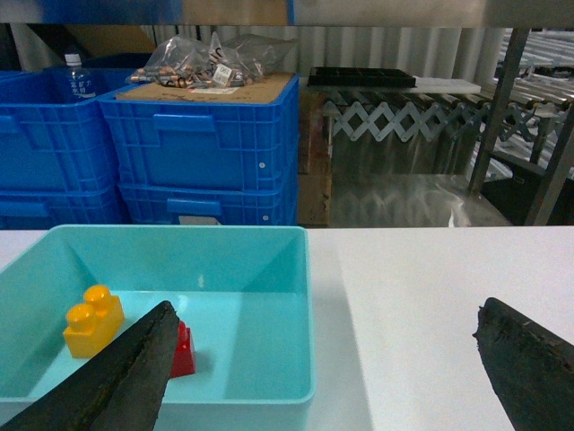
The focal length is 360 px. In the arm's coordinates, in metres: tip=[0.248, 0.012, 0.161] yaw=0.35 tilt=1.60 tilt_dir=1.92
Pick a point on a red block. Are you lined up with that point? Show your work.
Red block: pixel (185, 349)
Going straight down, the gripper lands: below the image
Offset right in the image ≈ -0.113 m
Offset up in the image ≈ 0.171 m
Image right, in the arm's axes = (cos(yaw), sin(yaw)) = (cos(0.35), sin(0.35)) = (0.939, 0.343)
Image up, in the arm's axes = (-sin(yaw), cos(yaw)) = (-0.343, 0.939)
Move = offset right × image right + offset up × image up = -0.113 × (0.939, 0.343) + 0.171 × (-0.343, 0.939) = (-0.165, 0.122) m
Goal = tip + move = (0.248, 0.012) + (-0.165, 0.122) = (0.083, 0.134) m
Distance to move = √((-0.165)² + 0.122²) = 0.205 m
Lined up (within 0.02 m)? 0.205 ≥ 0.02, so no
